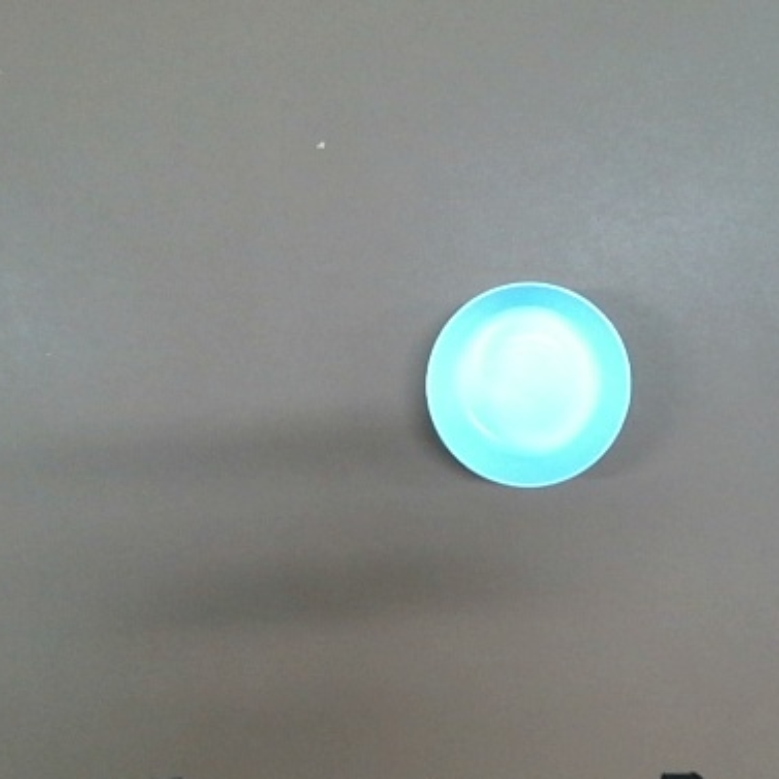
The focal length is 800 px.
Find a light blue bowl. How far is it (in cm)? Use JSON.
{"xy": [530, 362], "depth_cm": 49.9}
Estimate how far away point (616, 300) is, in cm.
49.8
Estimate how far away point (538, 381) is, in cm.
50.1
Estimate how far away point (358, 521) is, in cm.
53.4
